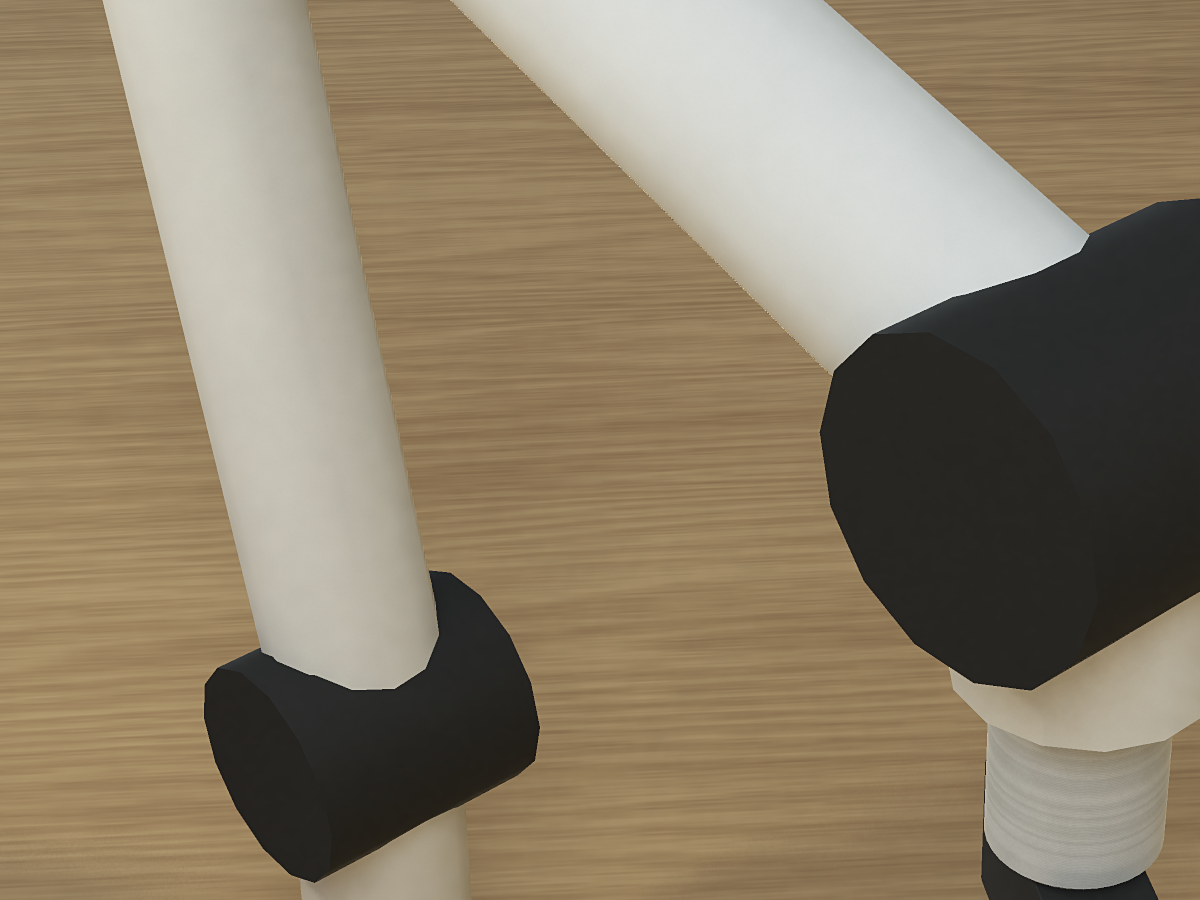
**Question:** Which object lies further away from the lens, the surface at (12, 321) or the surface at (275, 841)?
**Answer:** Of the surface at (12, 321) and the surface at (275, 841), the one sitting further away is the surface at (12, 321).

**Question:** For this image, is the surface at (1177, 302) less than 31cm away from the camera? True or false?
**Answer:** False.

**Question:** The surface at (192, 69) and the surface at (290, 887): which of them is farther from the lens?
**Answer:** Depth comparison of the surface at (192, 69) and the surface at (290, 887): the farther is the surface at (290, 887).

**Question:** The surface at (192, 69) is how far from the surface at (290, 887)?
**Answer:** The surface at (290, 887) and the surface at (192, 69) sit about 46.6cm from each other.

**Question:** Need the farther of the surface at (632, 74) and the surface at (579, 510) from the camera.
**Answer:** As for the surface at (632, 74) and the surface at (579, 510), the farther away is the surface at (579, 510).

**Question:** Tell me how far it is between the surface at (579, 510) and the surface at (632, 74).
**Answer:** The distance separating the surface at (579, 510) and the surface at (632, 74) is roughly 80.9cm.

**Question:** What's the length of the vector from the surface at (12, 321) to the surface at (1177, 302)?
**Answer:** Straight-line distance, the surface at (12, 321) to the surface at (1177, 302): 117.1cm.

